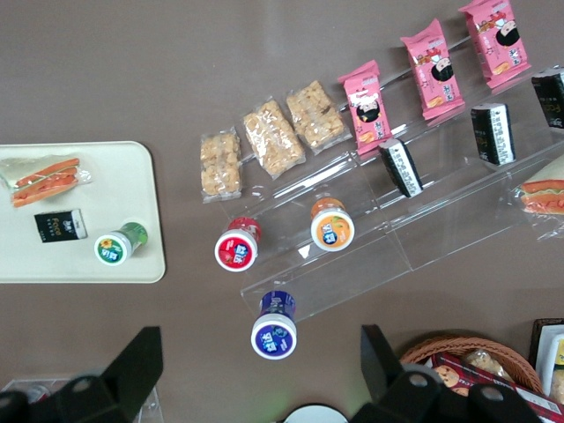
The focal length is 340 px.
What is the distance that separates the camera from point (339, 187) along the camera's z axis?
0.585m

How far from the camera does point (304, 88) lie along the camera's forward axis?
0.530 m

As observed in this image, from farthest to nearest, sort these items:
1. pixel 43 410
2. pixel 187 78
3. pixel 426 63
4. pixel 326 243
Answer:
pixel 187 78
pixel 426 63
pixel 326 243
pixel 43 410

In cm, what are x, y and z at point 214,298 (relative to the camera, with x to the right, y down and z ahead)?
(-13.8, 16.7, 65.5)

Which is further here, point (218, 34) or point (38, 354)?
point (38, 354)

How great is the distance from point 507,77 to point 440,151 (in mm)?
137

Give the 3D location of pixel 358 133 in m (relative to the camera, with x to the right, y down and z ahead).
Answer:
(0.107, -0.116, 0.500)

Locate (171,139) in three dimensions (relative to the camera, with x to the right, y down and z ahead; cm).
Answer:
(-19.6, -12.4, 58.1)

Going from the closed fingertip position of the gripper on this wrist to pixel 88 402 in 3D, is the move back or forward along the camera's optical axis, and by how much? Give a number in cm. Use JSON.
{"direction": "back", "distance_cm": 6.7}

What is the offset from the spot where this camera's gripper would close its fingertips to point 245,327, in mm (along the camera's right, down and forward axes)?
(-70, 174, 513)

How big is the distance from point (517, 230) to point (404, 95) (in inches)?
12.36

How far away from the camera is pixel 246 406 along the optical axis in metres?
0.719

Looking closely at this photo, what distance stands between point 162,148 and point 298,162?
24.0cm

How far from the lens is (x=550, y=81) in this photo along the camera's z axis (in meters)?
0.417

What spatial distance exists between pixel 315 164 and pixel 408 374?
49.5 centimetres

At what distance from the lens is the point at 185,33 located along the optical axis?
1.752 feet

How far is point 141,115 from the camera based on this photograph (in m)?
0.572

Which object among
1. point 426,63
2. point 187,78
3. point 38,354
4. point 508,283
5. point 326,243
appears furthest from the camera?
point 38,354

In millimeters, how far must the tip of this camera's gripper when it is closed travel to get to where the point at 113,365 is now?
66

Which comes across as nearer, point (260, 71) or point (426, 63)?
point (426, 63)

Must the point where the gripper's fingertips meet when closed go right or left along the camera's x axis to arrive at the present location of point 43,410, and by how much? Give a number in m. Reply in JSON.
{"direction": "left", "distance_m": 0.057}

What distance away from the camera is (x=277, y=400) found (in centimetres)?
71.0

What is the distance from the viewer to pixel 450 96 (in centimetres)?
48.4

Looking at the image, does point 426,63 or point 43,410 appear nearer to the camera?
point 43,410

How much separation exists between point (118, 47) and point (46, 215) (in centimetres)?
31.9

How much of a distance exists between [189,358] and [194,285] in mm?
166

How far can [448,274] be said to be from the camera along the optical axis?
0.618m
